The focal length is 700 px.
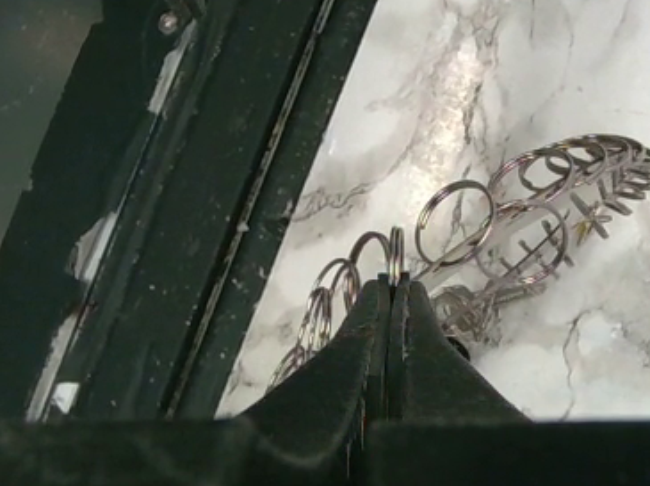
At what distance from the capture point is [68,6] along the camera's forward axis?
1.362 ft

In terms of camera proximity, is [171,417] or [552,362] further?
[171,417]

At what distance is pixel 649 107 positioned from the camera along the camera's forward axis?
0.303m

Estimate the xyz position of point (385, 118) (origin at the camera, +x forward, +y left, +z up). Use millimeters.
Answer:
(346, -30, 62)

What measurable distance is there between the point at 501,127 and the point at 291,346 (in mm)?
147

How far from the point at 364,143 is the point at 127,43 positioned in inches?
5.91

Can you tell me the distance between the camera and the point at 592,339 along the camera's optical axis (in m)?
0.302

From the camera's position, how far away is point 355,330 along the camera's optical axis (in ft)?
0.379

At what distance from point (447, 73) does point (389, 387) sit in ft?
0.886

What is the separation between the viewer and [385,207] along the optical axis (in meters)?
0.341

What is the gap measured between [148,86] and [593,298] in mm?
257

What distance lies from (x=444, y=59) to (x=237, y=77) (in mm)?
112

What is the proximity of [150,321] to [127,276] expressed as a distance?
0.027m

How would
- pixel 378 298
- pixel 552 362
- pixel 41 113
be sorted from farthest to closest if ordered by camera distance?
pixel 41 113 → pixel 552 362 → pixel 378 298

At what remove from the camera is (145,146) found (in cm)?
38.7

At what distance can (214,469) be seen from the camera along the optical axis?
38 mm

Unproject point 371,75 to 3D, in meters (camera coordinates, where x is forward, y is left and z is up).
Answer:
(0.351, -0.024, 0.085)

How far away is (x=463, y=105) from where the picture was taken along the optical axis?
0.333m

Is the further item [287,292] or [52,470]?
[287,292]

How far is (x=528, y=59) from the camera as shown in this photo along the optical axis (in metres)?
0.324

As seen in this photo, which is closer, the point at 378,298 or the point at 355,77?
the point at 378,298

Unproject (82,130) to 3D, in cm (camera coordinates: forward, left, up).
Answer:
(40.1, 13.1, 6.2)

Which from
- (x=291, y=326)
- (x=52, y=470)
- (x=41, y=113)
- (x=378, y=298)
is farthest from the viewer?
(x=41, y=113)
